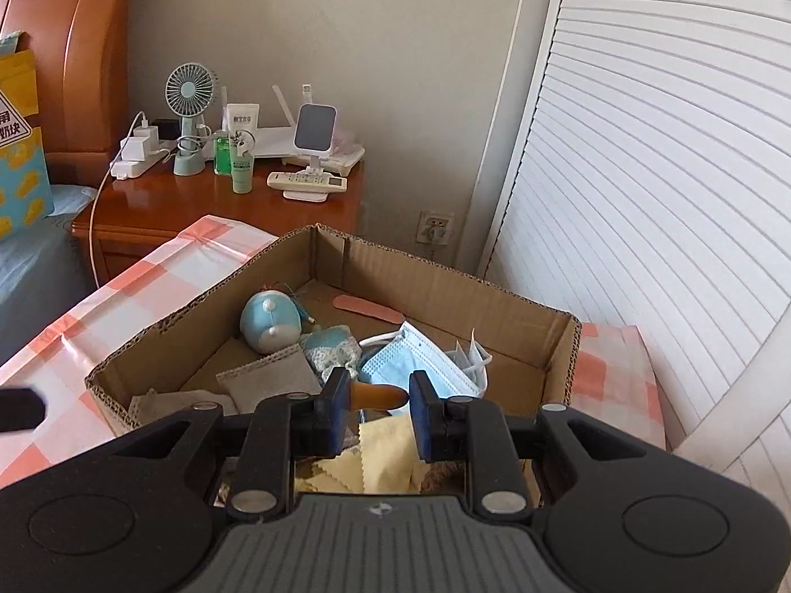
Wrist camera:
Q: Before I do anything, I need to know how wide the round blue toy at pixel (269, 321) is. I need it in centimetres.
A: 4.6 centimeters
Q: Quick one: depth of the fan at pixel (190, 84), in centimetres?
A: 66.0 centimeters
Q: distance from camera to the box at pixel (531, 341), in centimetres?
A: 34.6 centimeters
